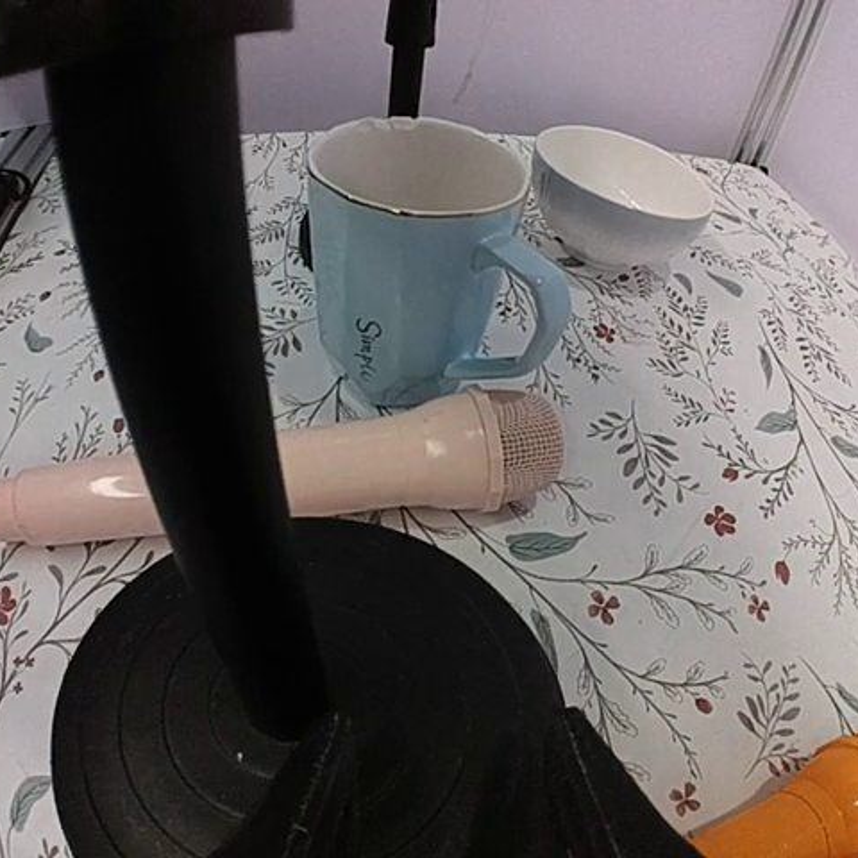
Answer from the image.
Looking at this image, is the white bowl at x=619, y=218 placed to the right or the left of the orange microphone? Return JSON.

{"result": "left"}

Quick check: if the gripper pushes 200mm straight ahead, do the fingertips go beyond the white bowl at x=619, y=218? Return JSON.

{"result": false}

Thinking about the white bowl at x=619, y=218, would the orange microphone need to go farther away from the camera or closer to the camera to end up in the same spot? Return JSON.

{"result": "farther"}

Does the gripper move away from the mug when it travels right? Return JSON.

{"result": true}

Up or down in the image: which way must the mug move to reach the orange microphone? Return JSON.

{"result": "down"}

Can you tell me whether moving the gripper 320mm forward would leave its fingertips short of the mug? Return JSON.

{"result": false}

